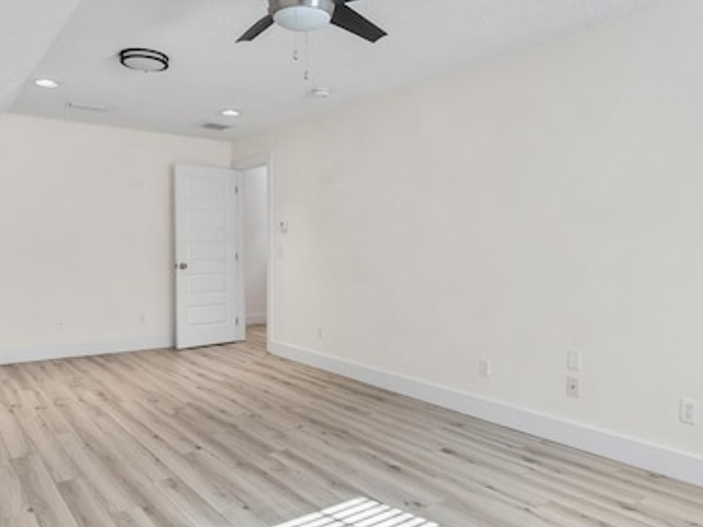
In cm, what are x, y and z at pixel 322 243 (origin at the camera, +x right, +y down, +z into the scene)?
(-28, -19, 516)

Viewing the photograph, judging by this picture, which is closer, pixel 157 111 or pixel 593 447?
pixel 593 447

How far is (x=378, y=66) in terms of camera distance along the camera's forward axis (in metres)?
3.75

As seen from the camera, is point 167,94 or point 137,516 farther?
point 167,94

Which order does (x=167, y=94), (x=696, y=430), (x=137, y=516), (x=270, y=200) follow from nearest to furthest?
(x=137, y=516), (x=696, y=430), (x=167, y=94), (x=270, y=200)

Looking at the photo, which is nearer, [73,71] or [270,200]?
[73,71]

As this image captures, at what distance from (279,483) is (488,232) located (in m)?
2.08

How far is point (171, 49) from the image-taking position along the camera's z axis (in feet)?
10.9

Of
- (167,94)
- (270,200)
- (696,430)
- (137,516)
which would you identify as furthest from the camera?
(270,200)

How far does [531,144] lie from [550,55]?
1.78 feet

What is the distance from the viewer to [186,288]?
19.6 ft

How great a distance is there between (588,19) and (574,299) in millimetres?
1581

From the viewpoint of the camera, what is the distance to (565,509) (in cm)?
253

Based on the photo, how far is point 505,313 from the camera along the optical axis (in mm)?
3637

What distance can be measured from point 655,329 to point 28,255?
17.4 feet

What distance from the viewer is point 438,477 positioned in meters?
2.85

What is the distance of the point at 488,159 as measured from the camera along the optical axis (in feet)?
12.1

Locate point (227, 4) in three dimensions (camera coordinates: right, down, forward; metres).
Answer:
(-0.64, -1.32, 2.71)

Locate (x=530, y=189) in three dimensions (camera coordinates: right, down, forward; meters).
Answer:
(1.13, -0.47, 3.46)

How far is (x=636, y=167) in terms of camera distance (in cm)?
297

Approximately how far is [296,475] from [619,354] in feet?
6.19

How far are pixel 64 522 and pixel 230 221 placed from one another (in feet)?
14.2

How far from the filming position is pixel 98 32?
3.01 metres
